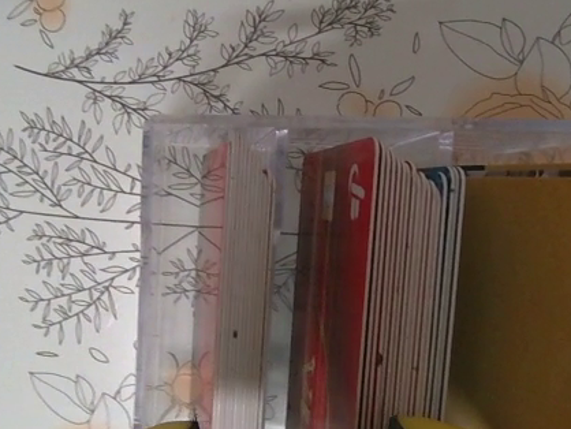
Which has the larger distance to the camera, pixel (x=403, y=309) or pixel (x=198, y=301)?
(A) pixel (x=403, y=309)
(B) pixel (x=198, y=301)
(B)
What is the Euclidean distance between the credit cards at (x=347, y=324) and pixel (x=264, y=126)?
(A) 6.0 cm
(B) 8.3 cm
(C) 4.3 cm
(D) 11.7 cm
(B)
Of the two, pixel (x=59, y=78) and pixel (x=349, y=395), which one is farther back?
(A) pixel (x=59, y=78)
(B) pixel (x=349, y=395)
(A)
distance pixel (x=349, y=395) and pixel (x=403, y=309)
1.9 cm
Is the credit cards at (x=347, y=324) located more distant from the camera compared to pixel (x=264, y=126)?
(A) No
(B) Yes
(A)
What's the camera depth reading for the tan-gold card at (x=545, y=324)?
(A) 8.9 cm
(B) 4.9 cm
(A)
